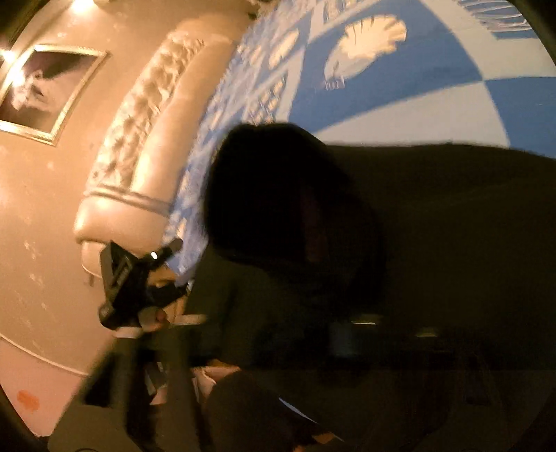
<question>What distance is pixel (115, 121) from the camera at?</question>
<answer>Maybe 869 millimetres.</answer>
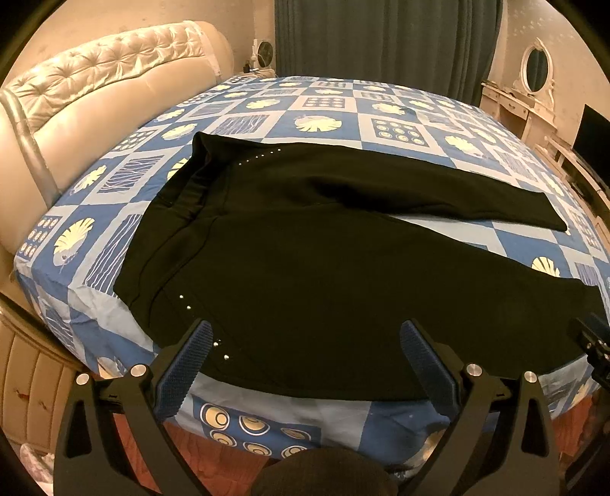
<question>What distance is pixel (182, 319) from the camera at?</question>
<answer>Maybe 201 millimetres.</answer>
